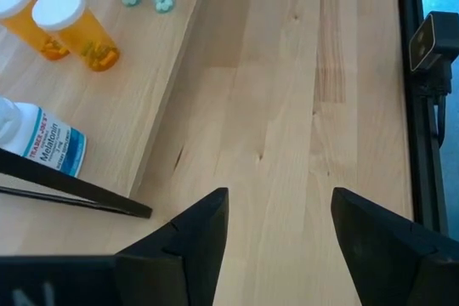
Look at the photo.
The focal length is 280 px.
The end effector points straight at the white bottle after shifting 0.179 m left and 0.007 m up.
In the gripper's forward direction, the gap from the tips to the white bottle measures 0.094 m.
